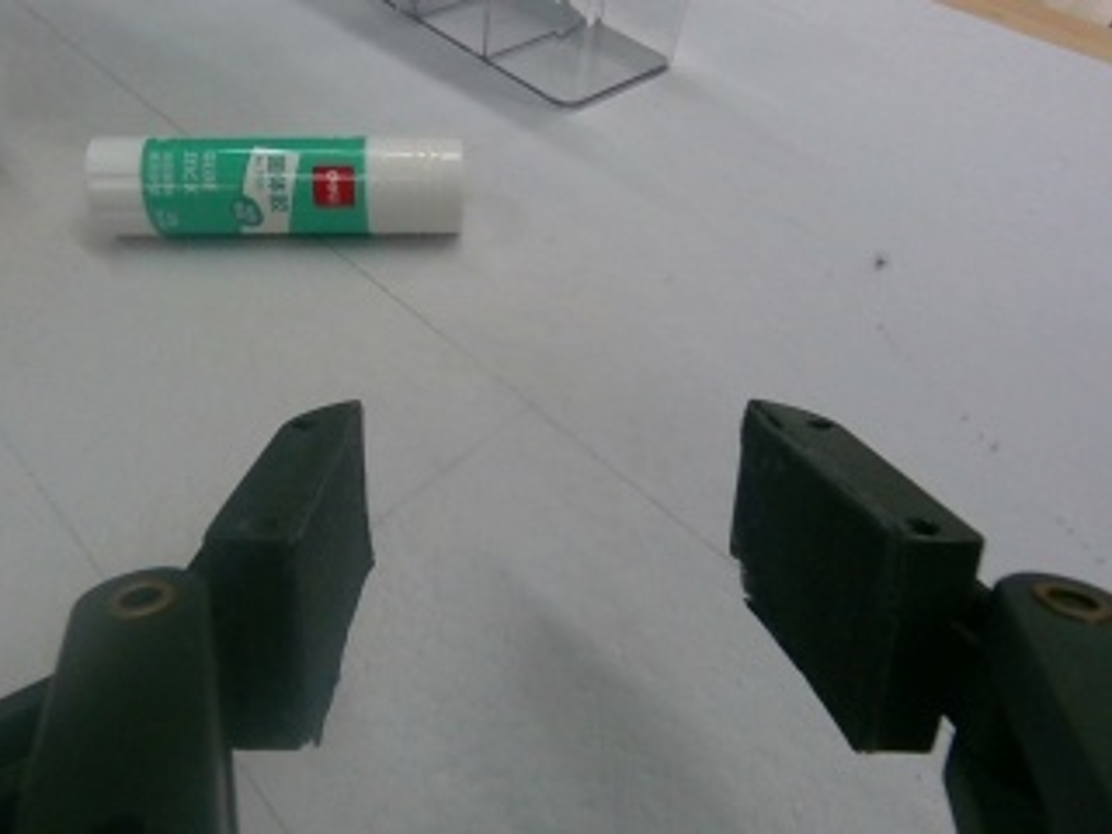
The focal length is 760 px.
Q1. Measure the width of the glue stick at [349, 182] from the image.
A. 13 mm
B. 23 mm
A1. B.

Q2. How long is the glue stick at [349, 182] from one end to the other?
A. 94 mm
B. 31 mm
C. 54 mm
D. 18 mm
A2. A.

